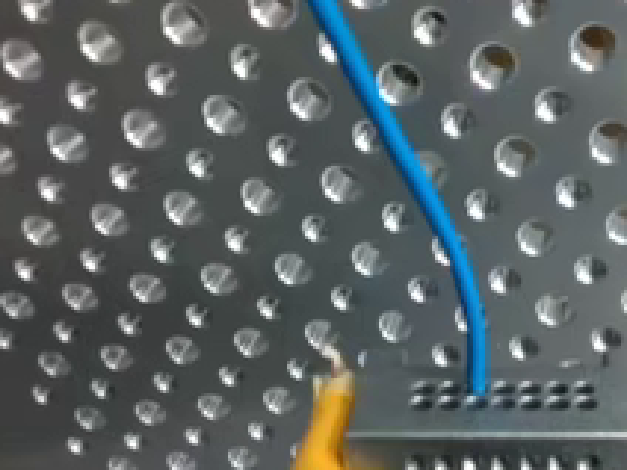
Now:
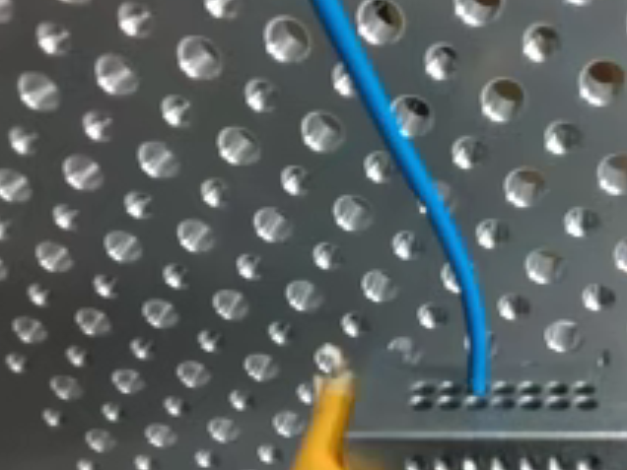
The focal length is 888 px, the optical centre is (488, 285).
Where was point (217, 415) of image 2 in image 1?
[206, 391]
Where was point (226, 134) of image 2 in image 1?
[211, 102]
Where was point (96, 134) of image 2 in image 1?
[80, 104]
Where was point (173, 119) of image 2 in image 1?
[157, 88]
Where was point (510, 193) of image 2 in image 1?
[500, 163]
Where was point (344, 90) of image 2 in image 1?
[330, 56]
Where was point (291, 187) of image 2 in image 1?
[278, 157]
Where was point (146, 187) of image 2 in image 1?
[131, 158]
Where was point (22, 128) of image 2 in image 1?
[5, 98]
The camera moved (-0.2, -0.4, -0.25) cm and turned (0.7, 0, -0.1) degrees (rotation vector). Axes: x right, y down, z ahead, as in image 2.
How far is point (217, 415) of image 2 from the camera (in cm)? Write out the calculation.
Same point in image 1: (206, 391)
Lens distortion: small
Without the rotation = (206, 391) rotated by (-0.7, 0, 0.1) degrees = (205, 402)
Disparity in y = 402 - 415 = -13 px
Pixels from centre = 402 - 285 = 117 px
Depth = (focal length · move down - pixels from centre · move ahead) / disparity = (888 · (-0.4) - 117 · (-0.25)) / (-13) = (-355.2 - (-29.25)) / (-13) = -325.95 / (-13) = 25.1 cm
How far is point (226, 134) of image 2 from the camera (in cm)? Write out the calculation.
Same point in image 1: (211, 102)
Lens distortion: small
Without the rotation = (211, 102) rotated by (-0.7, 0, 0.1) degrees = (212, 113)
Disparity in y = 113 - 134 = -21 px
Pixels from centre = 113 - 285 = -172 px
Depth = (focal length · move down - pixels from centre · move ahead) / disparity = (888 · (-0.4) - (-172) · (-0.25)) / (-21) = (-355.2 - 43) / (-21) = -398.2 / (-21) = 19.0 cm
